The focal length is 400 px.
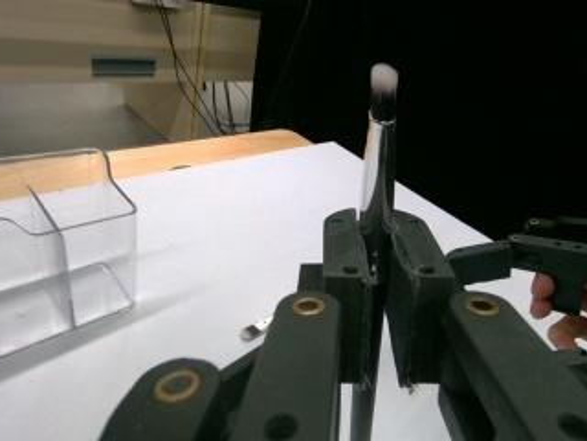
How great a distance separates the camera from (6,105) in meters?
1.781

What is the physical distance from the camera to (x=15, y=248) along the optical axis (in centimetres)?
22.0

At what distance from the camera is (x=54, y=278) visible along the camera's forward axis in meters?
0.245

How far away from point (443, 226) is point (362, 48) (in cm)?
114.1

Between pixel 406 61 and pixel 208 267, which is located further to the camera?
pixel 406 61

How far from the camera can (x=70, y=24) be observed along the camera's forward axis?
1260 mm

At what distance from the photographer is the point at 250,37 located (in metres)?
1.715

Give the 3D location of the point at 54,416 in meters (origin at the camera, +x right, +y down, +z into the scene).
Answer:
(-0.132, 0.109, 0.233)

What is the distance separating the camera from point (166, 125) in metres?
1.860

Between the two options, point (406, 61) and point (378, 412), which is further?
point (406, 61)

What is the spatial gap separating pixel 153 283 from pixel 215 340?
74 millimetres

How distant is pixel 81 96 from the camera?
2.030m

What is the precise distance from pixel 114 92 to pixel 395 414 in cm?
228.3

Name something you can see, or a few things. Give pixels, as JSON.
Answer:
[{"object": "makeup brush", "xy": [378, 166]}]

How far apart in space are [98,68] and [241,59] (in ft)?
1.931

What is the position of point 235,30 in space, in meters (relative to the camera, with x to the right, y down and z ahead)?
(-0.231, -0.776, 1.649)

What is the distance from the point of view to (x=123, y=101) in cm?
208.4

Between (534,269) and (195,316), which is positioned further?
(195,316)
